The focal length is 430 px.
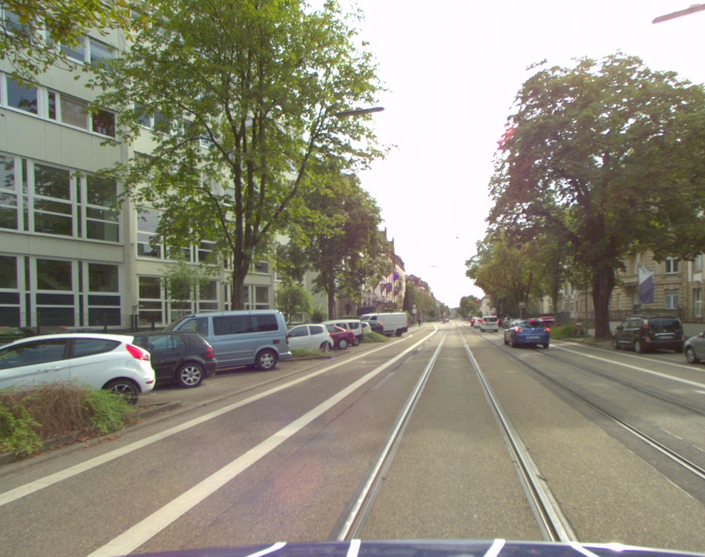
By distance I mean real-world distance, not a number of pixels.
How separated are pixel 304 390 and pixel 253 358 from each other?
3.59 m

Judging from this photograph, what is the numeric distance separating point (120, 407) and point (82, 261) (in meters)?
14.0

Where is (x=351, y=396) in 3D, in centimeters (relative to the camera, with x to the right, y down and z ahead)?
(-1, 261, 915)

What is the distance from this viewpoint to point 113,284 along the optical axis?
64.9 ft

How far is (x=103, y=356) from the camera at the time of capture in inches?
324

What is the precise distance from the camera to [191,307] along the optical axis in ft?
83.7

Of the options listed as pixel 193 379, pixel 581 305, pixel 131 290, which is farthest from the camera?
pixel 581 305

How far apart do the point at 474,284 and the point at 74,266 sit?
219 feet

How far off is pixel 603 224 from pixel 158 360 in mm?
25559

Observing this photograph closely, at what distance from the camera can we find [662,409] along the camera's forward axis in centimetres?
734

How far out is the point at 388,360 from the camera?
16921 mm

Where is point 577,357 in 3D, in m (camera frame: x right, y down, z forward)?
(8.89, 3.17, 16.48)

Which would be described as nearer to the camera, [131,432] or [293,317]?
[131,432]

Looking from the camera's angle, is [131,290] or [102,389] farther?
[131,290]

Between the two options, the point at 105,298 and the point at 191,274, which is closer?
the point at 105,298

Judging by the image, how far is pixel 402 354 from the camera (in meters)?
19.4

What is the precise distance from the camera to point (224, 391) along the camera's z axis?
32.9ft

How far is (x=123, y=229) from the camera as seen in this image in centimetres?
1923

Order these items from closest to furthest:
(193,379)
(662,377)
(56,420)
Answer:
(56,420) < (193,379) < (662,377)

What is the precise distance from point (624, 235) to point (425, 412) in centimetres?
1927

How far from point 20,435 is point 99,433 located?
0.94m

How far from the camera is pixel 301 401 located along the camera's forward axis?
8.63 meters

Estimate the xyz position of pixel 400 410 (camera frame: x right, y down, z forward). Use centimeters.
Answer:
(86, 240, 742)
